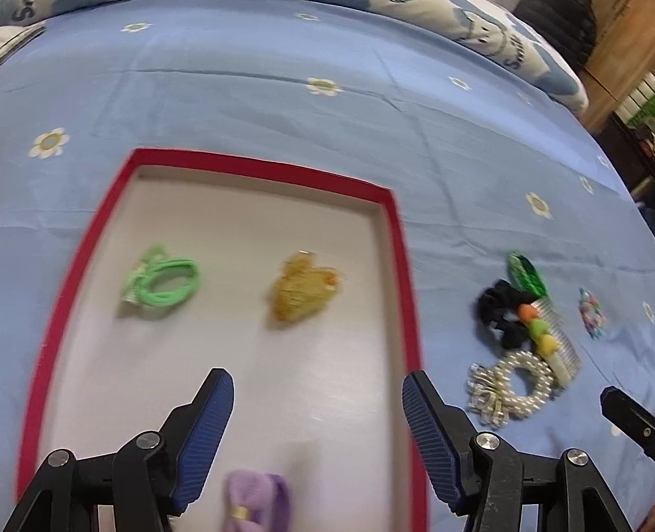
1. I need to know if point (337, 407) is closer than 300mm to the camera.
Yes
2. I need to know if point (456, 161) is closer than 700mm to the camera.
Yes
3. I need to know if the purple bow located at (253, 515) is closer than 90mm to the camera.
No
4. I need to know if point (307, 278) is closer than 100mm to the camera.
No
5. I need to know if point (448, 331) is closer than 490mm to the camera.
Yes
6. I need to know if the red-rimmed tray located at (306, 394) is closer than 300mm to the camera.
Yes
